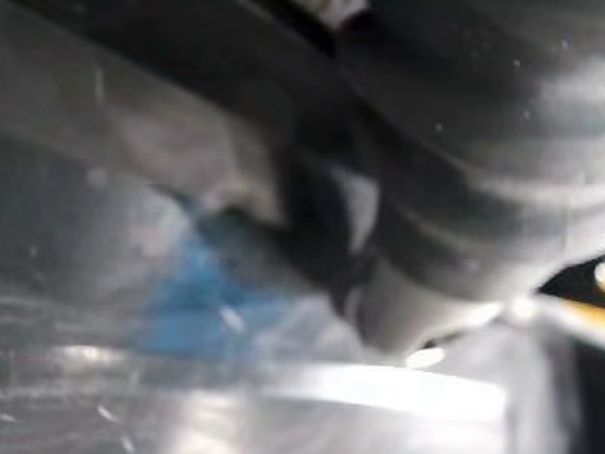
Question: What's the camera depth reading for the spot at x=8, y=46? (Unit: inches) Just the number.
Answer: 3.5

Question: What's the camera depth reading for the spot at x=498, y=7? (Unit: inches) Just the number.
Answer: 2.2

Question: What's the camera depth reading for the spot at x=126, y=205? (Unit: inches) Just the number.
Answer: 3.9

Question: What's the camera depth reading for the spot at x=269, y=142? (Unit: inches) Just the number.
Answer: 4.3

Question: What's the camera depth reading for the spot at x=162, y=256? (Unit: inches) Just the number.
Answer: 4.1

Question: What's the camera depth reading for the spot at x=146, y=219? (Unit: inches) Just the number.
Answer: 4.0

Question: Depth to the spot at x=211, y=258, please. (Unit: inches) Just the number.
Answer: 4.3

